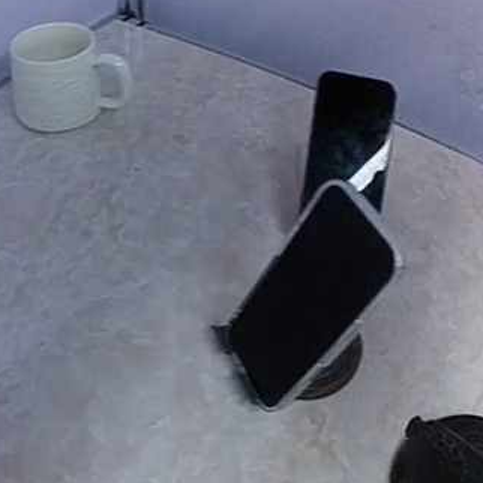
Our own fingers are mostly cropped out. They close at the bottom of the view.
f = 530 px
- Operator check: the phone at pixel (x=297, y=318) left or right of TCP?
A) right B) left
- A
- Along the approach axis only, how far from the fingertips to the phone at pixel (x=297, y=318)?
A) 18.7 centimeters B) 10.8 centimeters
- A
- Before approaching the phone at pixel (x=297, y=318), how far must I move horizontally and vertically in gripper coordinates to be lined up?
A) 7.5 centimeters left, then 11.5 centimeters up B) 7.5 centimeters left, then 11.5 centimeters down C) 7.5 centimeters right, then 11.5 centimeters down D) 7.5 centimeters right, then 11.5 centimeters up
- C
